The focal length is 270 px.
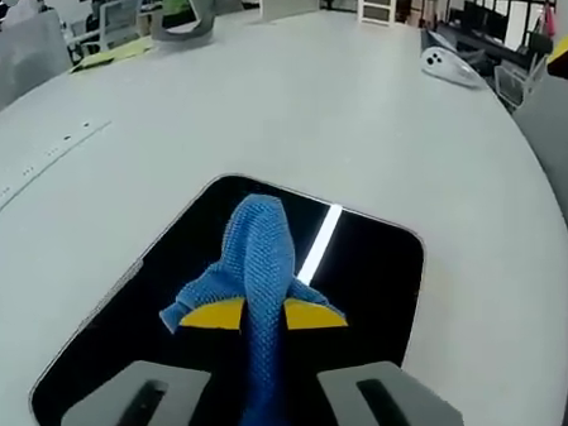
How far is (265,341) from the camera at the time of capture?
3.71 inches

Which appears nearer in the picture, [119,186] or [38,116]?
[119,186]

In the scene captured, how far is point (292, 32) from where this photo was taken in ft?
2.140

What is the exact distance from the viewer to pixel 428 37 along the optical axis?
18.36 inches

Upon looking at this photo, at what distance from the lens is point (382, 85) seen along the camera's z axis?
1.193 feet

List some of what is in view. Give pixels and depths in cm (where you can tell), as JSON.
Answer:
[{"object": "white table", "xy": [278, 115], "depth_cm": 27.9}, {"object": "blue cleaning cloth", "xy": [257, 254], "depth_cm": 12.1}, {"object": "mirror", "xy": [367, 279]}]

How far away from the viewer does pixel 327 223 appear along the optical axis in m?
0.174

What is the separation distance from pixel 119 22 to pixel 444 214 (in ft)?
8.790

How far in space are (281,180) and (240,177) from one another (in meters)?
0.032

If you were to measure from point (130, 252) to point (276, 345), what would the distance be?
0.388ft

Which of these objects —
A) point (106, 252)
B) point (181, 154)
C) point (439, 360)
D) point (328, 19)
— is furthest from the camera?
point (328, 19)

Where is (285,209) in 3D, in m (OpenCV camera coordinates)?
(0.001, -0.003, 0.181)

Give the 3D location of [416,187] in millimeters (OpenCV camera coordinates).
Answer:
(113, -19, 206)

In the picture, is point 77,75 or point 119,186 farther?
point 77,75

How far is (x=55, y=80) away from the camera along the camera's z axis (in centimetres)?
49.8

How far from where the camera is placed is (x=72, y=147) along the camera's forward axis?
0.241 m

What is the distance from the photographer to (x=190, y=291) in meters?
0.117

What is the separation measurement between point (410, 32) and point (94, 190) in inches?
52.29
